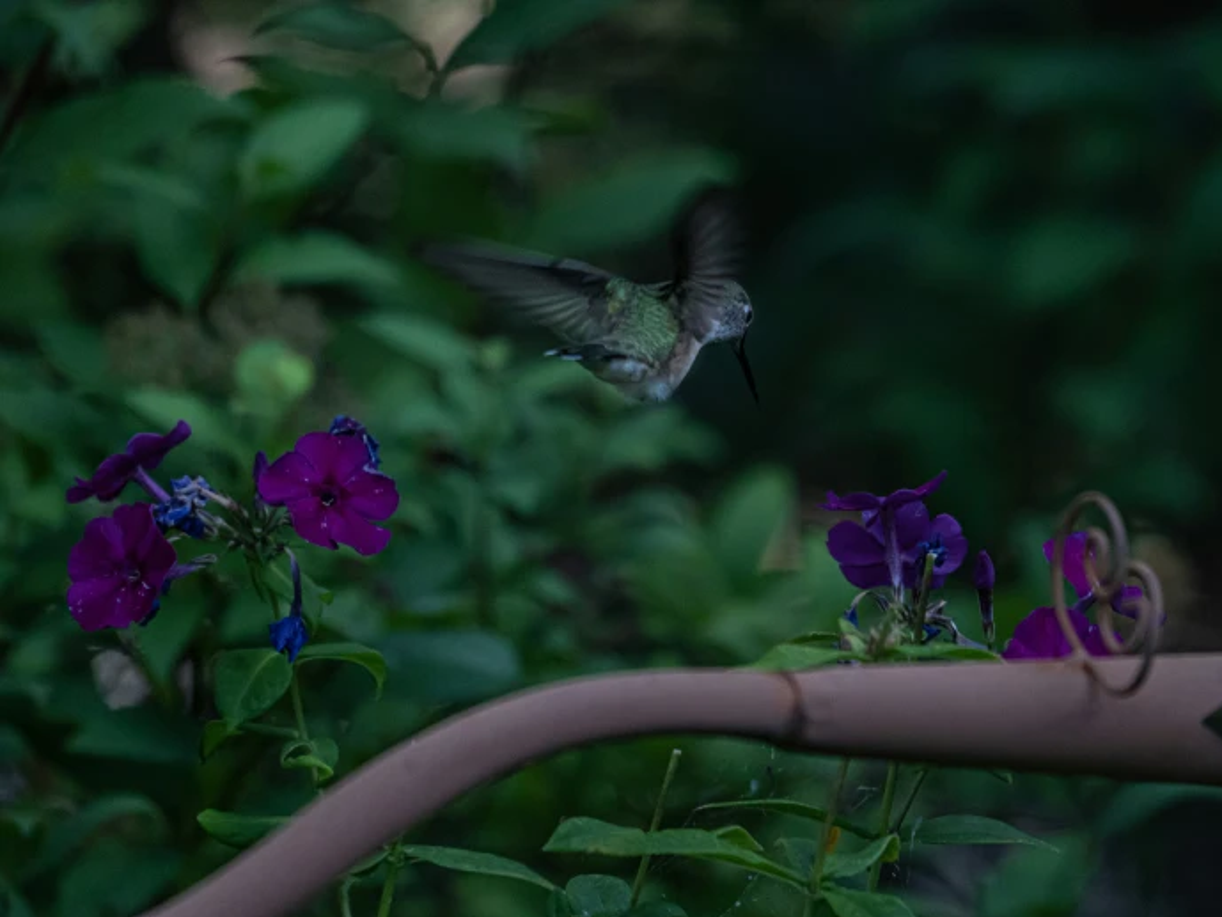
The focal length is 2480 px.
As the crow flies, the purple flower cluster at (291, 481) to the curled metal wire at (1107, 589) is 25.1 centimeters.
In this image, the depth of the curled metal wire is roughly 67.7 centimeters.
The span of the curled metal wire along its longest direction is 5.6 centimeters.
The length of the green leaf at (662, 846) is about 7.1 centimeters.
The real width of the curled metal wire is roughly 2.9 centimeters.
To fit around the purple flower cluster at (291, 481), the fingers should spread 10.3 centimeters.
